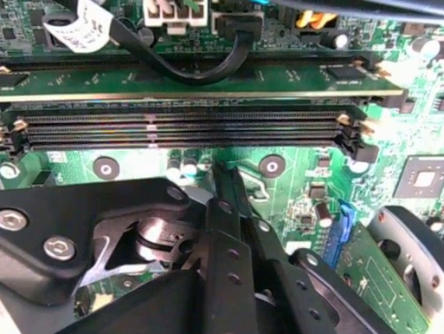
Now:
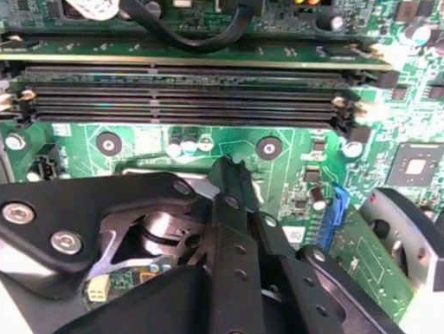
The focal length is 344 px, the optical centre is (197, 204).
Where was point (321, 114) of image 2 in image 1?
[325, 132]
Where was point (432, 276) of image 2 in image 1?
out of view
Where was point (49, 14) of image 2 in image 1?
[37, 41]
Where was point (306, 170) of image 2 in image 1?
[311, 186]
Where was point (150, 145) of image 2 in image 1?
[148, 168]
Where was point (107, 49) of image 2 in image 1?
[99, 81]
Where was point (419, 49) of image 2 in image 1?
[427, 62]
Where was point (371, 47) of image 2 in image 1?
[378, 65]
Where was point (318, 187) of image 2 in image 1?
[323, 203]
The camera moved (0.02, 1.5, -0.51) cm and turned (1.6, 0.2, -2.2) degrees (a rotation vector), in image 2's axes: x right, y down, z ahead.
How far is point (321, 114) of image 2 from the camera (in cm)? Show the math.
Same point in image 1: (325, 132)
Lens distortion: small
With the camera's turn undone = (325, 132) rotated by (-1.6, -0.2, 2.2) degrees = (325, 147)
Parallax in y = 147 - 114 = 33 px
Pixels from centre = 147 - 204 = -57 px
Depth = (focal length * move down - pixels from centre * move ahead) / parallax = (344 * 1.5 - (-57) * (-0.51)) / 33 = (516 - 29.07) / 33 = 486.93 / 33 = 14.8 cm
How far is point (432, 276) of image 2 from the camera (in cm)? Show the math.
Same point in image 1: out of view, so can't triangulate
Estimated depth ≈ 11.4 cm
